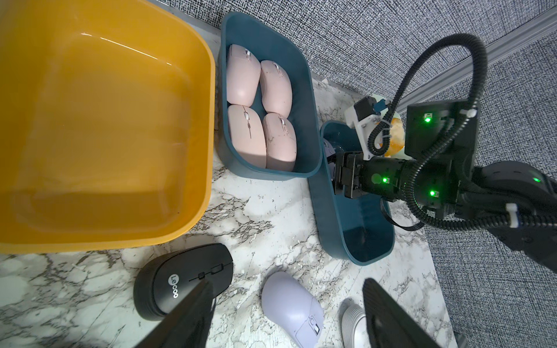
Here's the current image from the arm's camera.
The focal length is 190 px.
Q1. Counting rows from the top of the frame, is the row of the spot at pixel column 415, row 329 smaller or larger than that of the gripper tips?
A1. The row number is larger for the spot at pixel column 415, row 329.

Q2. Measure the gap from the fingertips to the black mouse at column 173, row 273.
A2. The black mouse at column 173, row 273 is 149 mm away.

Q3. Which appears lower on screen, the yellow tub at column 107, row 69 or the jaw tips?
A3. The jaw tips are lower in the image.

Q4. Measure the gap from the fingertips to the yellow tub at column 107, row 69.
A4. The yellow tub is 292 mm away.

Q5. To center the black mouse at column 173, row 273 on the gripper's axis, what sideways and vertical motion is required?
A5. It's 109 mm left and 76 mm down.

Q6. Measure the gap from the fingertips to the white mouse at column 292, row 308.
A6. The white mouse at column 292, row 308 is 186 mm away.

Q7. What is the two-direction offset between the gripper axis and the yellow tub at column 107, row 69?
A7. Shift 203 mm left and 91 mm up.

